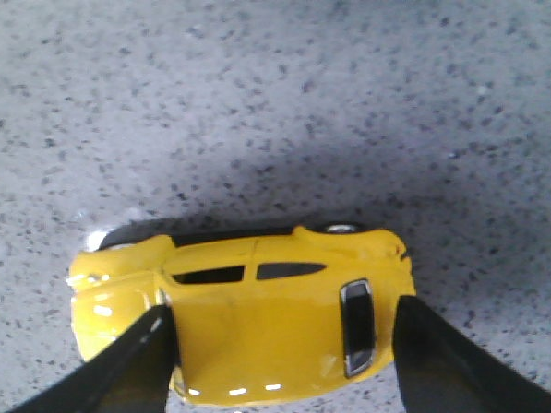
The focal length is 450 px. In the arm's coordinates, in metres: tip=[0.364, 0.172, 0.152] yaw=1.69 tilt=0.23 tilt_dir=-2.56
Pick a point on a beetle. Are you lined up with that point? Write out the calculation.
Beetle: at (267, 342)
Going straight down, the gripper lands at: (293, 335)
Error right in the picture ≈ -0.006 m
Error up in the picture ≈ 0.002 m
Picture right, in the arm's axes = (cos(yaw), sin(yaw)) = (cos(1.69), sin(1.69)) = (-0.119, 0.993)
Picture up, in the arm's axes = (-sin(yaw), cos(yaw)) = (-0.993, -0.119)
Move = error right · picture right + error up · picture up = -0.006 · (-0.119, 0.993) + 0.002 · (-0.993, -0.119) = (-0.001, -0.006) m
Goal = tip + move = (0.364, 0.172) + (-0.001, -0.006) = (0.363, 0.166) m
Length of the move = √((-0.001)² + (-0.006)²) = 0.006 m
Lined up (within 0.02 m)? 0.006 < 0.02, so yes
